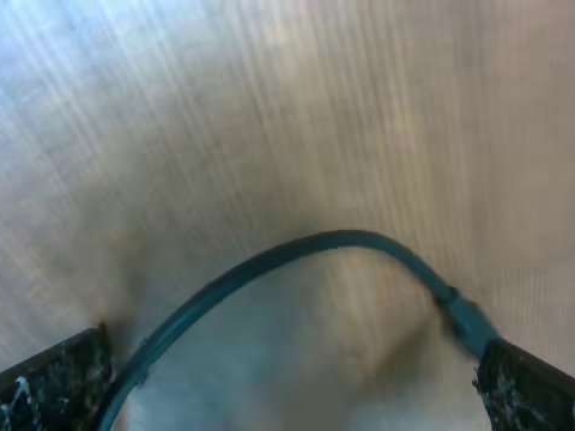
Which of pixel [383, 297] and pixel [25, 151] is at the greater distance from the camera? pixel [383, 297]
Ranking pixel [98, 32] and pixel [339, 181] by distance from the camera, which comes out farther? pixel [339, 181]
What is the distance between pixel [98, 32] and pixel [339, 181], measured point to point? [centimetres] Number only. 6.3
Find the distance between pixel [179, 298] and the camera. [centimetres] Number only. 10.3
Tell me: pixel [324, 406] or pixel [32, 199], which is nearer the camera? pixel [32, 199]
